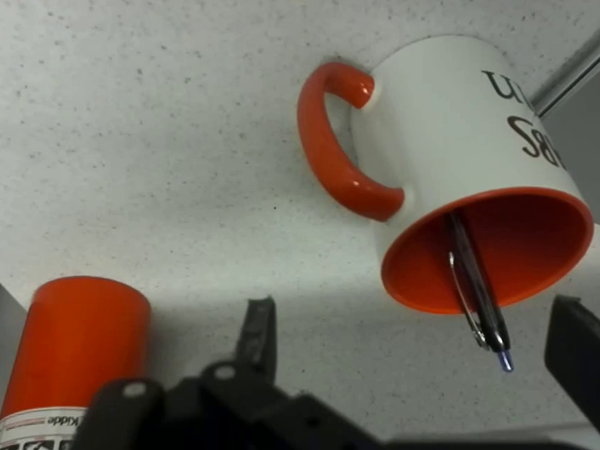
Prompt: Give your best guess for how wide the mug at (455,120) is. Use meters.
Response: 0.081 m

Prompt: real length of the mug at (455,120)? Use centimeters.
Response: 12.3 cm

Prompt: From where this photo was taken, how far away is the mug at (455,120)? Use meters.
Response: 0.196 m

